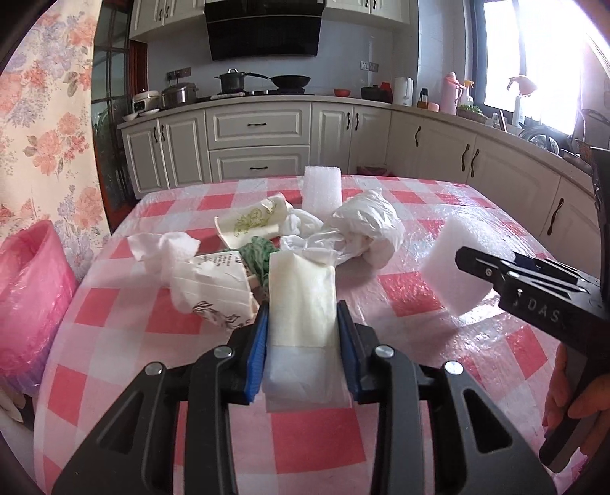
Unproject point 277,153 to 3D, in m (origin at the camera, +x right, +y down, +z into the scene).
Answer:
(-0.186, -0.692, 1.573)

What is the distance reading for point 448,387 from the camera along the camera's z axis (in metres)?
0.056

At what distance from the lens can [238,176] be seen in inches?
64.75

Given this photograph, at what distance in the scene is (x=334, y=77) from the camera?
5.405ft

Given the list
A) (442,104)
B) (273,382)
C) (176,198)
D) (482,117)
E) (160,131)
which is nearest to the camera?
(273,382)

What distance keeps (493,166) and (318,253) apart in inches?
37.11

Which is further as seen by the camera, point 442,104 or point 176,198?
point 442,104

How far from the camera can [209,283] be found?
16.2 centimetres

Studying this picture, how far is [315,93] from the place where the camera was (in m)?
1.719

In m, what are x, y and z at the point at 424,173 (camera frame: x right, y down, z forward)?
(0.683, -0.439, 1.162)

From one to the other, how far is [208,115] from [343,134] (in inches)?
38.29

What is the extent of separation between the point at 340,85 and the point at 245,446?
226.9 centimetres

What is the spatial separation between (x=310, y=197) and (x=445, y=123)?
106.3 centimetres

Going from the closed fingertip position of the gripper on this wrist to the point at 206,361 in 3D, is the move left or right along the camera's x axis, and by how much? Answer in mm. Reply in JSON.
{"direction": "left", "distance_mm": 35}

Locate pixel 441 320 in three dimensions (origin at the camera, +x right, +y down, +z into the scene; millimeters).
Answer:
(130, 66, 188)

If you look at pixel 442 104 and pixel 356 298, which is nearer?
pixel 356 298

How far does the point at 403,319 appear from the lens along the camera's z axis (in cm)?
19.1

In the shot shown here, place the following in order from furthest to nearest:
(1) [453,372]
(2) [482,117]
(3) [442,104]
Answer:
(3) [442,104] > (2) [482,117] > (1) [453,372]

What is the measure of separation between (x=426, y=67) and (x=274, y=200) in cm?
194.1

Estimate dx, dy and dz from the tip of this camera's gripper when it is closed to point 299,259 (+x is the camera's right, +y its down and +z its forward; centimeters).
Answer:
(-0.2, -3.0, 0.0)

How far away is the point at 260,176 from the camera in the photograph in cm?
166.1

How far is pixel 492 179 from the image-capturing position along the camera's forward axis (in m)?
0.663

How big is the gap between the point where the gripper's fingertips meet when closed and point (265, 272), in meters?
0.073

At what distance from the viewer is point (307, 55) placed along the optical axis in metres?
1.510

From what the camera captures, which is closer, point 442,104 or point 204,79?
point 442,104

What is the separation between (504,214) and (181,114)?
1.846 meters

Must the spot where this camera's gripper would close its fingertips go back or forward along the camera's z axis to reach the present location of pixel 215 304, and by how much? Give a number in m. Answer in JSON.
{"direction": "forward", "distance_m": 0.027}
